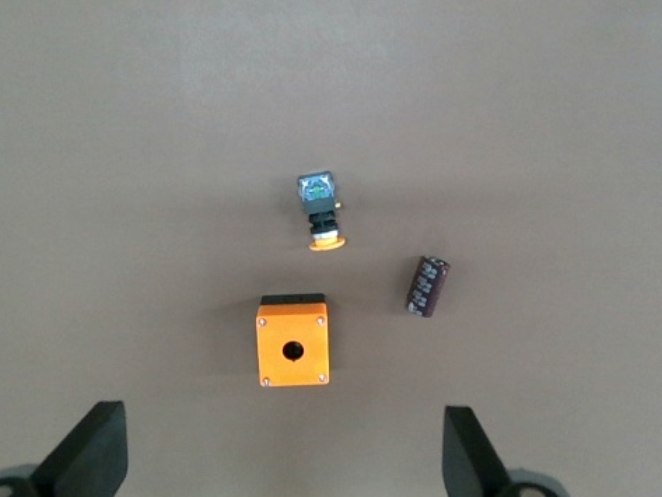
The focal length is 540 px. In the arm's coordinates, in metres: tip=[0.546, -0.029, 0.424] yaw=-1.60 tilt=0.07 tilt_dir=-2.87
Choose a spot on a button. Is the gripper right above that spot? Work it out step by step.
Button: at (321, 212)
Where the gripper would land: (302, 206)
Gap right in the image: about 0.019 m
Gap up in the image: about -0.002 m
Image right, in the arm's axes = (cos(yaw), sin(yaw)) = (cos(-1.60), sin(-1.60)) = (-0.029, -1.000)
Image up, in the arm's axes = (-sin(yaw), cos(yaw)) = (1.000, -0.029)
Move = gap right * image right + gap up * image up = 0.019 * (-0.029, -1.000) + (-0.002) * (1.000, -0.029) = (-0.003, -0.019) m
Target = tip + move = (0.546, -0.029) + (-0.003, -0.019) = (0.543, -0.048) m
Length of the move = sqrt((-0.003)^2 + (-0.019)^2) = 0.019 m
Lined up (within 0.02 m)? 0.019 < 0.02, so yes
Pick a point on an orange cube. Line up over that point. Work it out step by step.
Orange cube: at (294, 342)
Where the gripper would land: (302, 206)
Gap right in the image: about -0.011 m
Gap up in the image: about -0.135 m
Image right, in the arm's axes = (cos(yaw), sin(yaw)) = (cos(-1.60), sin(-1.60)) = (-0.029, -1.000)
Image up, in the arm's axes = (-sin(yaw), cos(yaw)) = (1.000, -0.029)
Move = gap right * image right + gap up * image up = -0.011 * (-0.029, -1.000) + (-0.135) * (1.000, -0.029) = (-0.135, 0.015) m
Target = tip + move = (0.546, -0.029) + (-0.135, 0.015) = (0.411, -0.014) m
Length of the move = sqrt((-0.135)^2 + 0.015^2) = 0.136 m
Lined up to begin with (within 0.02 m)? 0.136 >= 0.02, so no
